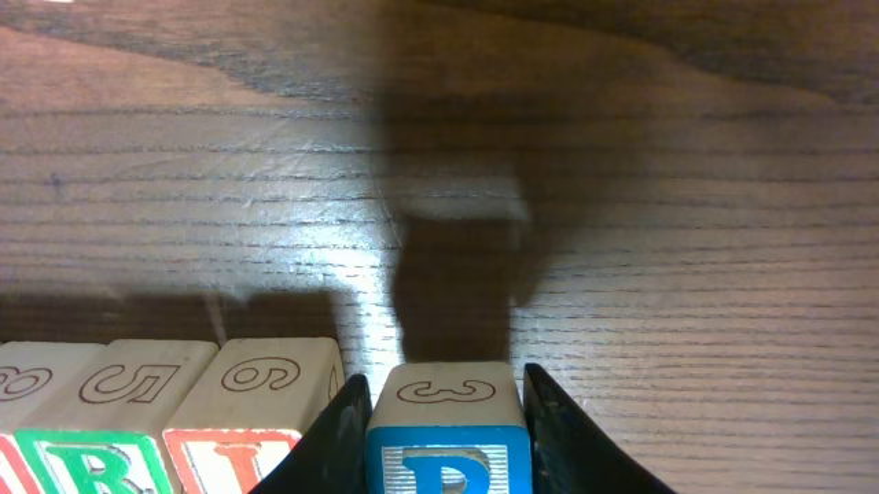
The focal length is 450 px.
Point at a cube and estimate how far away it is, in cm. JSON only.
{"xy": [447, 431], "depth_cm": 7.8}
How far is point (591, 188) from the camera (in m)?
0.095
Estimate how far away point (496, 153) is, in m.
0.093
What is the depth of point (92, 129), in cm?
9.4
